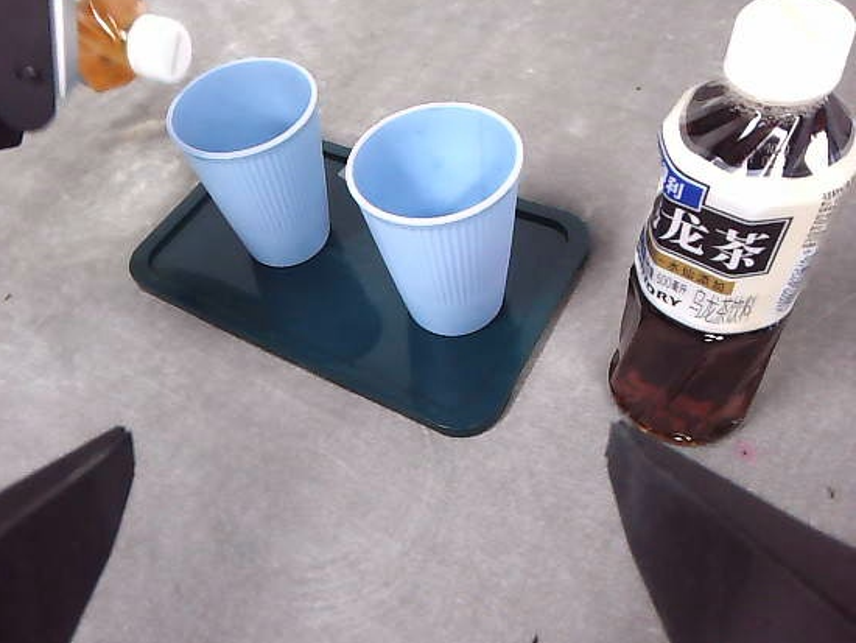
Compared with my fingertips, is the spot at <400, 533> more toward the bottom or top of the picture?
bottom

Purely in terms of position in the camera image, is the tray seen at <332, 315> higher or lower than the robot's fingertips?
higher

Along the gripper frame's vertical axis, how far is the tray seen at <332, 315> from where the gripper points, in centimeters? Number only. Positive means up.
-10.1

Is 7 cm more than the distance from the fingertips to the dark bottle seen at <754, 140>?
no

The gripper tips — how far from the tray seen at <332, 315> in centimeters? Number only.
29.9

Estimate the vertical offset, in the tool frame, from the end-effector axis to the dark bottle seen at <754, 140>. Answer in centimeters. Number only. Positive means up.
3.4

